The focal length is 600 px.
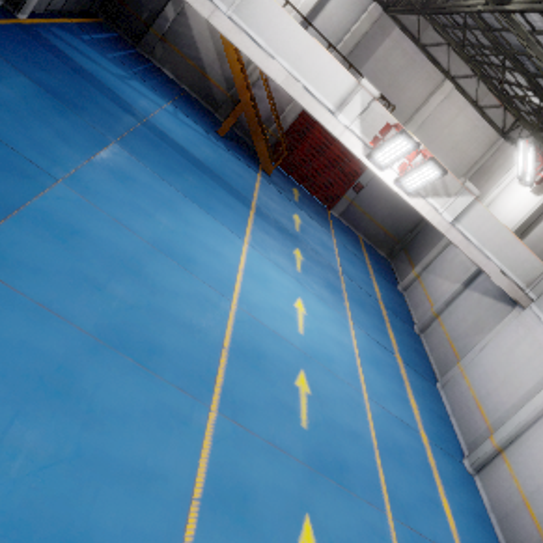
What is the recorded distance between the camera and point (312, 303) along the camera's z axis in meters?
16.9

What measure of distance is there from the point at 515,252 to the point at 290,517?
450 inches

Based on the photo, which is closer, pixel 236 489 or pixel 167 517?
pixel 167 517

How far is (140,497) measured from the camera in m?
7.32

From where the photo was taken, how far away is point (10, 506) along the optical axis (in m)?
6.24

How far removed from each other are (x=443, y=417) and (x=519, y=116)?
34.6 feet

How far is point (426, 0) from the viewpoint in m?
18.6

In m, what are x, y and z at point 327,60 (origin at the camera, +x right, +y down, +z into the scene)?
(1.51, -5.11, 15.16)

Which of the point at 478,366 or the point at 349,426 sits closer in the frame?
the point at 349,426

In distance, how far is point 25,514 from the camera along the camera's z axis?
20.5 feet

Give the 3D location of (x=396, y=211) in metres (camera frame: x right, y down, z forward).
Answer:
(6.24, -2.84, 28.87)

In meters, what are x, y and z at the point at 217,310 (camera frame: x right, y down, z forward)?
(-1.00, 0.86, 12.60)

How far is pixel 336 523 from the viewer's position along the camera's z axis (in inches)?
366

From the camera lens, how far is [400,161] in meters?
15.9

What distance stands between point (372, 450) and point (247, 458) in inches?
154

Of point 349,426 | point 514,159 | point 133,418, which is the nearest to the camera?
point 133,418

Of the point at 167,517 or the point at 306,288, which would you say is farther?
the point at 306,288

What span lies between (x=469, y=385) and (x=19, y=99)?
13.6 metres

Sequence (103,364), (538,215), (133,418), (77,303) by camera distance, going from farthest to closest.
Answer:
1. (538,215)
2. (77,303)
3. (103,364)
4. (133,418)

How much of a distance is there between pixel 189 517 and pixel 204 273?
683cm

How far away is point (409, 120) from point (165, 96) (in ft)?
34.8

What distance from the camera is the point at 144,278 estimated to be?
38.3 ft

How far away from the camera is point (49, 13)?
21681mm
